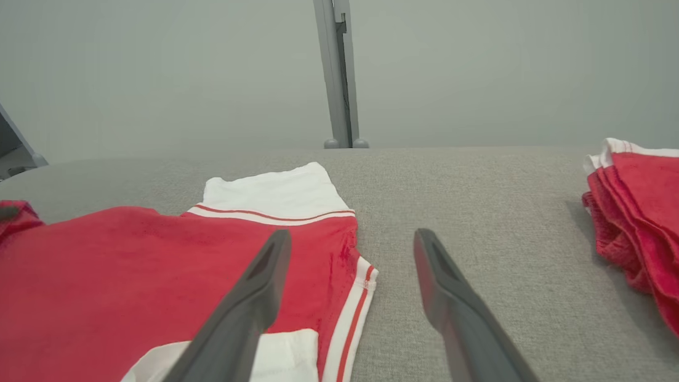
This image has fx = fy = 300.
what depth is point (98, 305) at
204 mm
How far does point (131, 295) lie from the point of view of this shot?
210 mm
How far back from the lens is point (665, 118)?
583 mm
Which of point (604, 357) and point (675, 35) is at the greater distance from the camera?
point (675, 35)
What's the distance to point (19, 198) from the camera position?
409 mm
